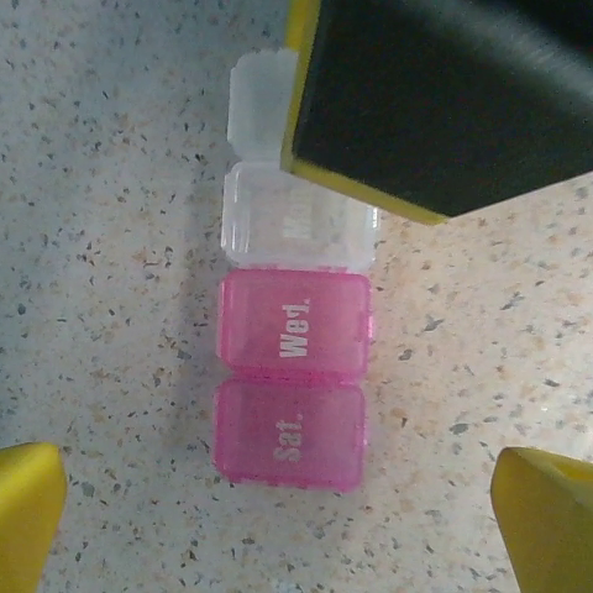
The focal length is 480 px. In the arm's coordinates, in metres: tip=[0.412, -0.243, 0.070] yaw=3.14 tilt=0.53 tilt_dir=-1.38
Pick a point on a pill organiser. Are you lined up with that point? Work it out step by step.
Pill organiser: pixel (293, 357)
Spot straight below the gripper: (290, 433)
Offset right in the picture ≈ 0.001 m
Offset up in the picture ≈ 0.020 m
Picture right, in the arm's axes = (cos(yaw), sin(yaw)) = (cos(3.14), sin(3.14)) = (-1.000, 0.002)
Picture up, in the arm's axes = (-sin(yaw), cos(yaw)) = (-0.002, -1.000)
Move = offset right × picture right + offset up × picture up = 0.001 × (-1.000, 0.002) + 0.020 × (-0.002, -1.000) = (-0.001, -0.020) m
Goal = tip + move = (0.412, -0.243) + (-0.001, -0.020) = (0.411, -0.263) m
Length of the move = √((-0.001)² + (-0.020)²) = 0.02002 m
Lined up (within 0.02 m)? 0.02002 ≥ 0.02, so no
